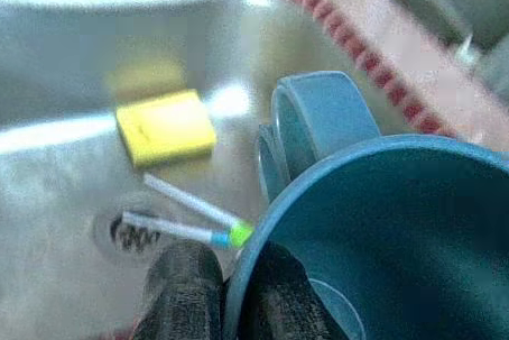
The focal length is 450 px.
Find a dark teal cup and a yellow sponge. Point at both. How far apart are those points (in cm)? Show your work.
Dark teal cup: at (415, 232), depth ~ 10.2 cm
Yellow sponge: at (166, 128), depth ~ 48.8 cm
Offset across the image ~ 13.4 cm
Depth offset = 48.8 - 10.2 = 38.6 cm
Distance = sqrt(offset across the image**2 + depth offset**2) = sqrt(13.4**2 + 38.6**2) = 40.9 cm
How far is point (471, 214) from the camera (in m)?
0.085
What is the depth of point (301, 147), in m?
0.093
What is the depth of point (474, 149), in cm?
7.0
